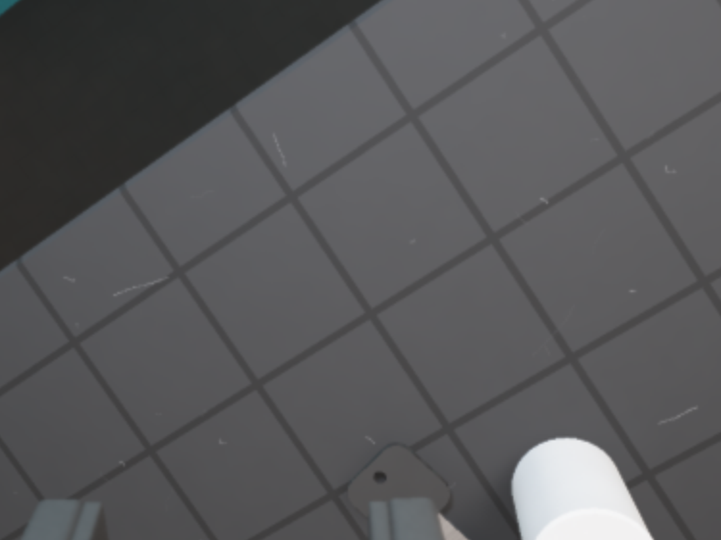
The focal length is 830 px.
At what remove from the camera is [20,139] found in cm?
105.3

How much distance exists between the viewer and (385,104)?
0.24 meters

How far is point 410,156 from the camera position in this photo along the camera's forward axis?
24.0 cm

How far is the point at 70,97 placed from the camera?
1036 mm

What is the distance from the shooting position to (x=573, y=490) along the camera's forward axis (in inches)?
8.71

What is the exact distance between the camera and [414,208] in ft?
0.80

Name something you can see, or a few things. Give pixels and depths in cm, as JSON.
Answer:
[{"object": "key", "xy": [418, 483], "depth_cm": 25.7}, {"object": "cylinder", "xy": [583, 535], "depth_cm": 21.2}]

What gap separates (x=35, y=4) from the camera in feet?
3.33
